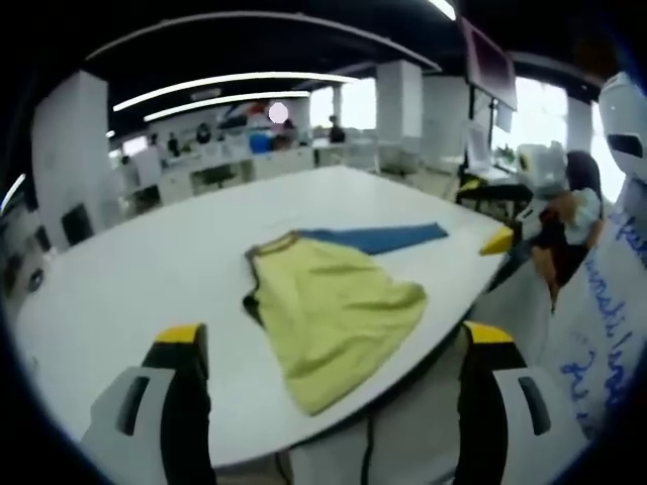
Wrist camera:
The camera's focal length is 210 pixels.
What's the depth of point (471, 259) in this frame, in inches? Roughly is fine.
19 in
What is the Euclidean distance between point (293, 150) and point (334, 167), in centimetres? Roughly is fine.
133 cm
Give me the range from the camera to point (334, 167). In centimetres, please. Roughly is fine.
139 cm
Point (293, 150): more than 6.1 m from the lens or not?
no
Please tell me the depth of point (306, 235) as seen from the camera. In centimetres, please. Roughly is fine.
60 cm
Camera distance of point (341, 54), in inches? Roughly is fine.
132 in
